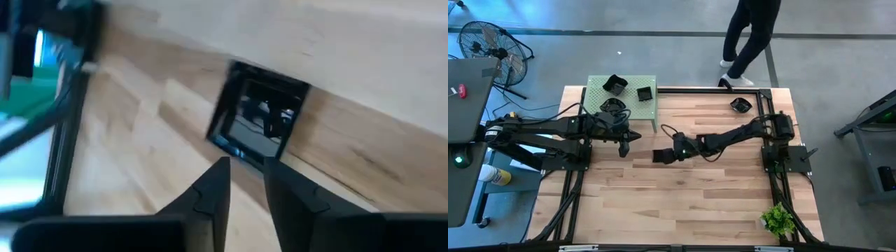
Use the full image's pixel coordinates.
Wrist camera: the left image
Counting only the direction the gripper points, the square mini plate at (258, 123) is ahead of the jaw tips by 5.5 centimeters.
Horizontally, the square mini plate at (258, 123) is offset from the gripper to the right.
